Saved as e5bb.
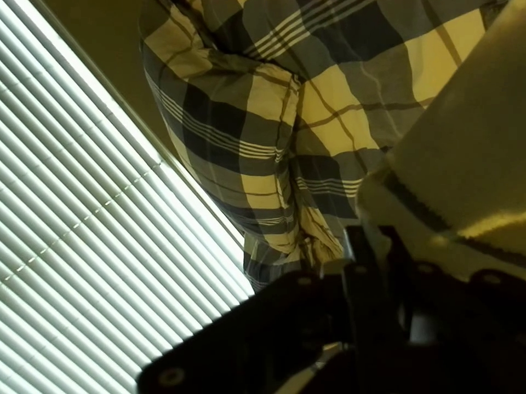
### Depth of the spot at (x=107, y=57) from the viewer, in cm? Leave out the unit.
142

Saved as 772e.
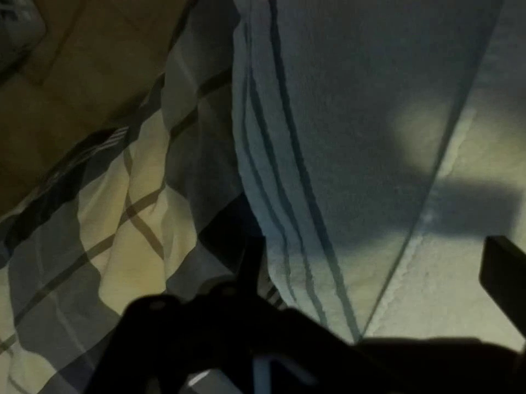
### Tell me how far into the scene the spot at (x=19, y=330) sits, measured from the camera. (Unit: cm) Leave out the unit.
50

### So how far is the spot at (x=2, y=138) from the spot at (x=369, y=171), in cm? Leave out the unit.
143

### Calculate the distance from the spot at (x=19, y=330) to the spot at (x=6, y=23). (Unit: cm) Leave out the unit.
88

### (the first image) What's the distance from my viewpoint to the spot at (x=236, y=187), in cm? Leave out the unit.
91

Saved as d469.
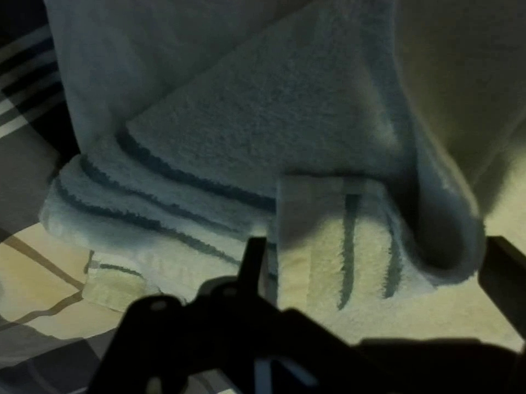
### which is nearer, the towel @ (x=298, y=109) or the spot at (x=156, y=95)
towel @ (x=298, y=109)

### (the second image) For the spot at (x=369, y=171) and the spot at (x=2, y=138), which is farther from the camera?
spot at (x=2, y=138)

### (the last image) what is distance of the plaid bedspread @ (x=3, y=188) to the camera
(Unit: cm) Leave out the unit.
28

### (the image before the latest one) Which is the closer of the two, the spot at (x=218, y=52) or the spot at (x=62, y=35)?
spot at (x=218, y=52)

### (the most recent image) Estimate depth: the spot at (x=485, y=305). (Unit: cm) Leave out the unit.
23

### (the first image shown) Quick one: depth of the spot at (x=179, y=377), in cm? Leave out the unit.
8

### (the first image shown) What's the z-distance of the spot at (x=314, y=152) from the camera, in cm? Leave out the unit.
84

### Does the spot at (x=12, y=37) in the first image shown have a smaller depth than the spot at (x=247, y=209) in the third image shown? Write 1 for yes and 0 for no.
0

